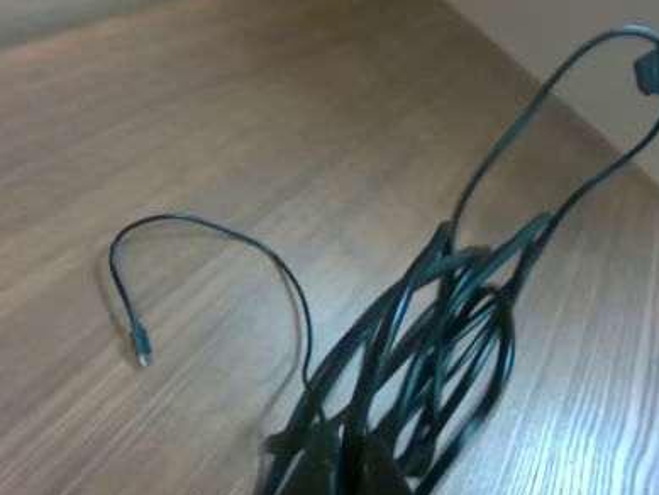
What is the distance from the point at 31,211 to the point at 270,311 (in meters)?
0.171

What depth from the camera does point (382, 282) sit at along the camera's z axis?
47.1 centimetres

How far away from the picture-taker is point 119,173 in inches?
16.38

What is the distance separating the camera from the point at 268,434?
349 millimetres

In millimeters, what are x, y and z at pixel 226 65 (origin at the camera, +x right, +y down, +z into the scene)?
(-100, -177, 545)

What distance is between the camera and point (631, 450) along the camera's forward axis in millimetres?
489

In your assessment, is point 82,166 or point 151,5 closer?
point 82,166

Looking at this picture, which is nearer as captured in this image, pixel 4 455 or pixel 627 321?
pixel 4 455

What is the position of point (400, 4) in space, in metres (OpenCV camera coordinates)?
(0.105, -0.354, 0.807)

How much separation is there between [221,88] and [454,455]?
0.378 m

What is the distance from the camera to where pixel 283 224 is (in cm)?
45.8

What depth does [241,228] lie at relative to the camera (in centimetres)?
43.8

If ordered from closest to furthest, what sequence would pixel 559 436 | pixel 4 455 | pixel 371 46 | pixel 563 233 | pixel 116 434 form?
pixel 4 455 < pixel 116 434 < pixel 559 436 < pixel 563 233 < pixel 371 46

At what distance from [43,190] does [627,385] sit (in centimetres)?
55.2

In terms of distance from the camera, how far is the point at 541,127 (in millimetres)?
788

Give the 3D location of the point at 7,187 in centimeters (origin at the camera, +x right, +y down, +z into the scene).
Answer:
(-21.1, -3.9, 37.0)

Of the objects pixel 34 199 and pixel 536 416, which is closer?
pixel 34 199

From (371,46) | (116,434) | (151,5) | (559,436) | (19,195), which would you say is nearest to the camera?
(116,434)

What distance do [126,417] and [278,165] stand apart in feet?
0.848

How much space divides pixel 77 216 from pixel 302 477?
0.352 meters

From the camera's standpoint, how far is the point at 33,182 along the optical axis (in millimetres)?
380

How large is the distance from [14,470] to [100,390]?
0.190ft

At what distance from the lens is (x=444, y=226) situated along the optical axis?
0.522m
